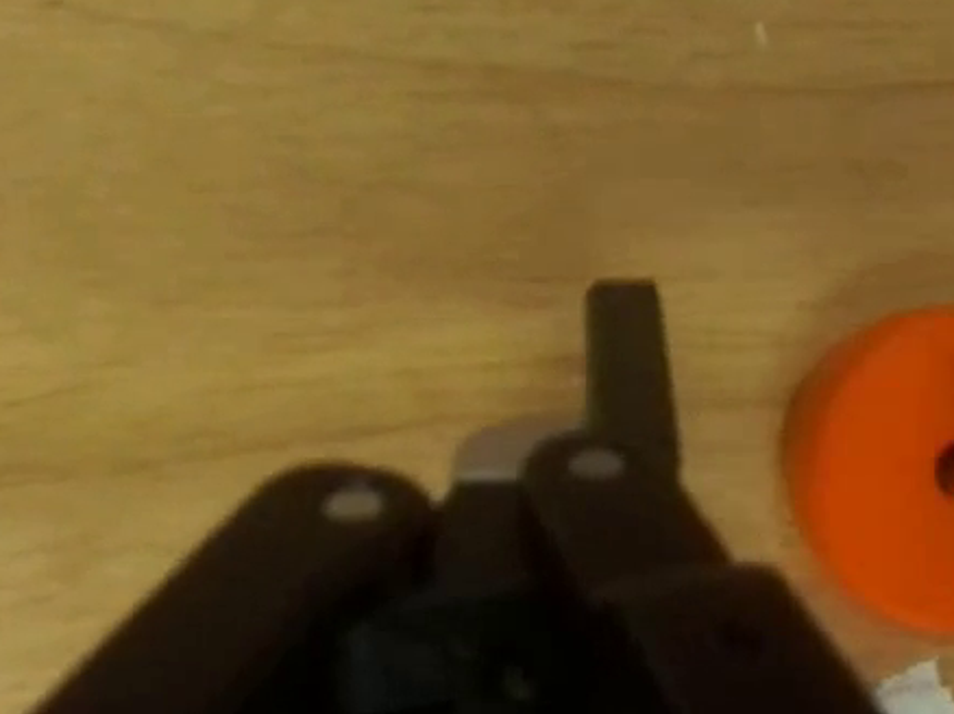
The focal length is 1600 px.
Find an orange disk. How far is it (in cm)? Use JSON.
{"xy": [911, 501], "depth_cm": 17.8}
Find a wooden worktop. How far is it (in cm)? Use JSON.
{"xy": [247, 131], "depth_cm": 17.6}
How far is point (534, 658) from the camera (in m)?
0.119
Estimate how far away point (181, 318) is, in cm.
17.4
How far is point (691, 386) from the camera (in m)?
0.185
